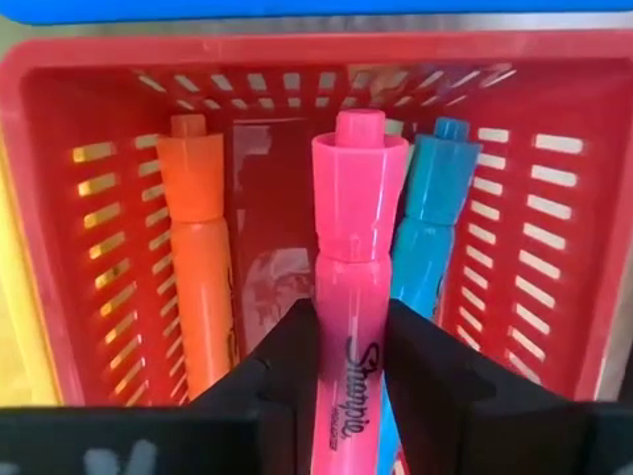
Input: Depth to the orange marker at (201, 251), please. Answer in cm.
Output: 12.2 cm
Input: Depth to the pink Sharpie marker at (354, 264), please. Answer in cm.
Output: 8.8 cm
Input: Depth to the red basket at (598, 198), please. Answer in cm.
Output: 8.4 cm
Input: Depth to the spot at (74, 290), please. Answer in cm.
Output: 8.7 cm
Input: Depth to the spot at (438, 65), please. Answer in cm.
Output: 7.4 cm
